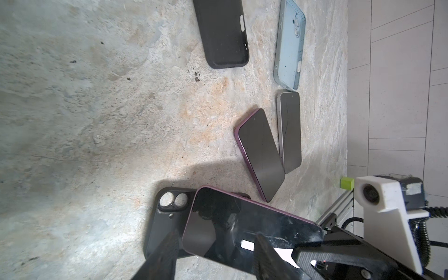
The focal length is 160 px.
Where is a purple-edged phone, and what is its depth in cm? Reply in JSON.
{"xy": [254, 137], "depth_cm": 24.3}
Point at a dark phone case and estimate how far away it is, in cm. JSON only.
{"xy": [218, 14], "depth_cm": 20.2}
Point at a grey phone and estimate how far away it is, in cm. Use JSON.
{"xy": [288, 99], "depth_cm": 29.6}
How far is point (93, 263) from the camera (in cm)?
13.8
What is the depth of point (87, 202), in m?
0.134
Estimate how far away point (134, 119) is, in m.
0.153
